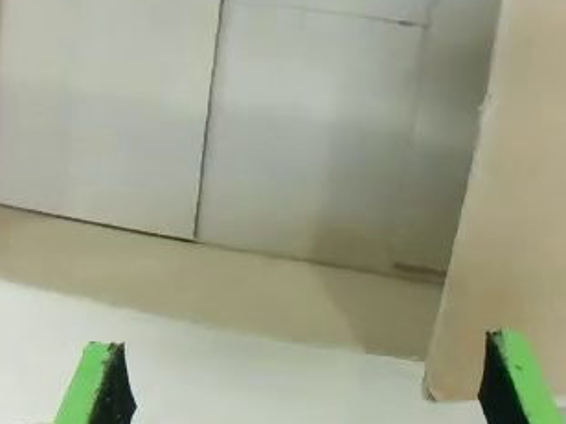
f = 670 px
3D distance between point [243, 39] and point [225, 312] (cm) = 13.5
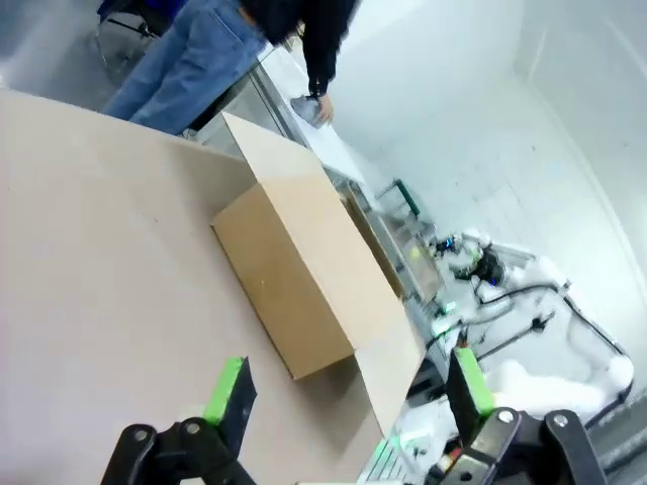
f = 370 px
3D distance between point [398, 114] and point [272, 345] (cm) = 277.2
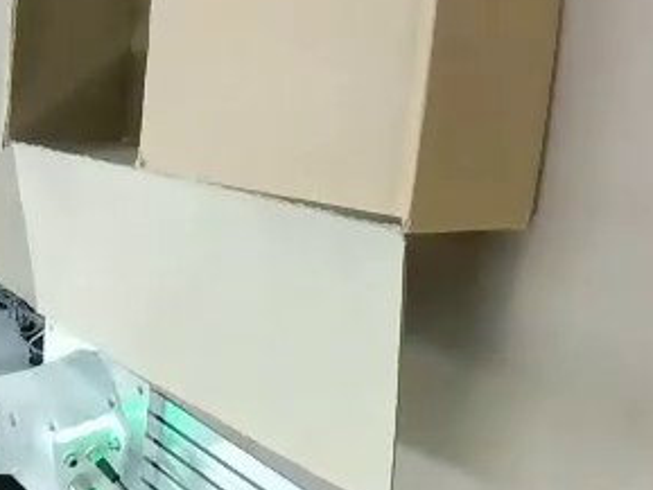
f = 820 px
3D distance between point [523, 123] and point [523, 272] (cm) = 7.5
